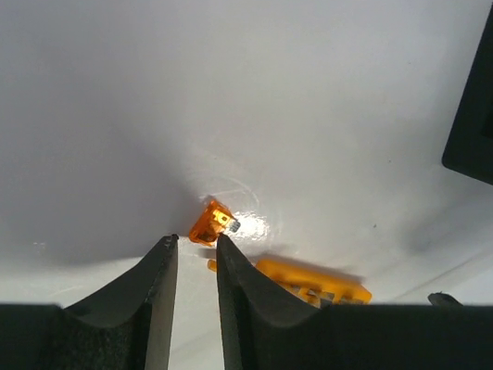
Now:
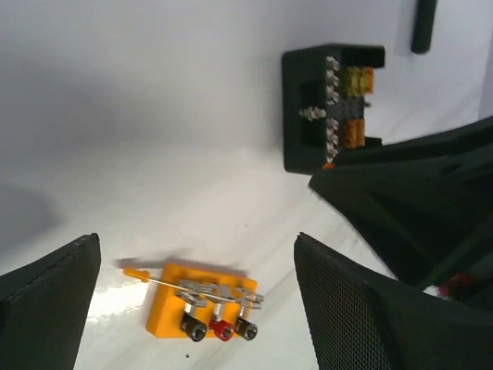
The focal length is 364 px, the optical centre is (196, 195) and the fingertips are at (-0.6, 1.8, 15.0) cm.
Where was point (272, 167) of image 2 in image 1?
[424, 162]
